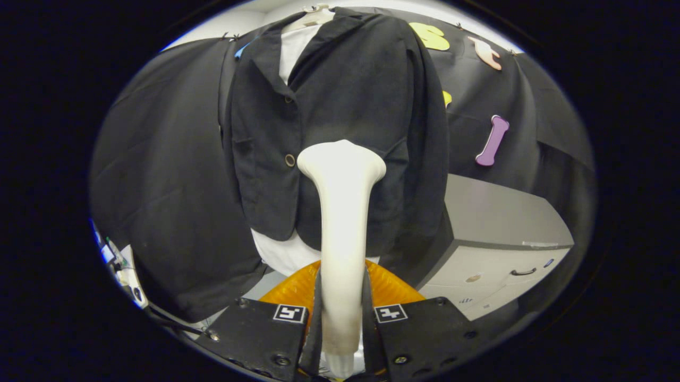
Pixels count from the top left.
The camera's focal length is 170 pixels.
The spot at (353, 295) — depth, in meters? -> It's about 0.096 metres away.
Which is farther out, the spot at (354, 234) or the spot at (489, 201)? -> The spot at (489, 201) is the farther one.
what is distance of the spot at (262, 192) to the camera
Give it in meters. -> Depth: 0.324 metres.
